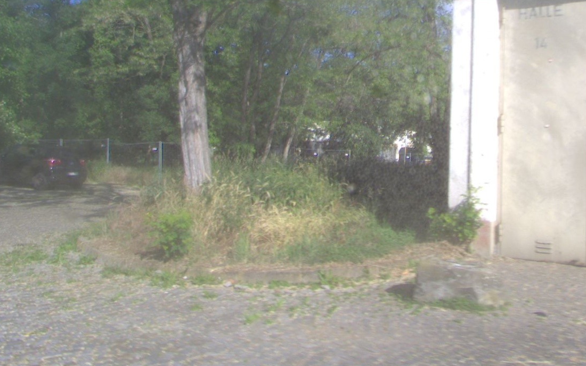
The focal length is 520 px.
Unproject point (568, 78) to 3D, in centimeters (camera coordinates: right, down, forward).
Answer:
(357, -129, 642)

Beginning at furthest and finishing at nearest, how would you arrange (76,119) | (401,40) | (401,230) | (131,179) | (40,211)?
(76,119)
(131,179)
(401,40)
(40,211)
(401,230)

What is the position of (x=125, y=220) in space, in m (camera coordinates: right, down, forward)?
(-2.83, 0.60, 9.29)

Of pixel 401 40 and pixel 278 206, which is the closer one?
pixel 278 206

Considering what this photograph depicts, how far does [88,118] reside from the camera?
147 ft

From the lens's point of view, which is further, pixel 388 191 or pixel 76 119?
pixel 76 119

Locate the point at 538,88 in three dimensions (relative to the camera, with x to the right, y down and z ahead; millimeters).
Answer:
(3260, -1200, 6636)

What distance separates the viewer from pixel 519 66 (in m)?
6.75

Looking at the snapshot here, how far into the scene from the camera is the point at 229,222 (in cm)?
728

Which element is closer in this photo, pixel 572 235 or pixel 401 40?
pixel 572 235

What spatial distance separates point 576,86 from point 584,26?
75 centimetres

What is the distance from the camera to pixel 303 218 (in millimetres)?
8314

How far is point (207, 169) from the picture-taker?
947cm

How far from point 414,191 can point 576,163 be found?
4.58m

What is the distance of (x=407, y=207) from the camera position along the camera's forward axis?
10238 mm

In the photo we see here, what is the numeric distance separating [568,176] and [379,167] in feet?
16.2

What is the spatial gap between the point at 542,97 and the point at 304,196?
13.0 ft

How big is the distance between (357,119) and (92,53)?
25706mm

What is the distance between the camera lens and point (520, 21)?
6.69 metres

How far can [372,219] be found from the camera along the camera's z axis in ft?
28.1

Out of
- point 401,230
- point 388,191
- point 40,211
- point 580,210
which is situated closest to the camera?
point 580,210

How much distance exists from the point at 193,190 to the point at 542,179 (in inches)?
225

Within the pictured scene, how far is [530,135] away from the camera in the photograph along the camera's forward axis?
264 inches
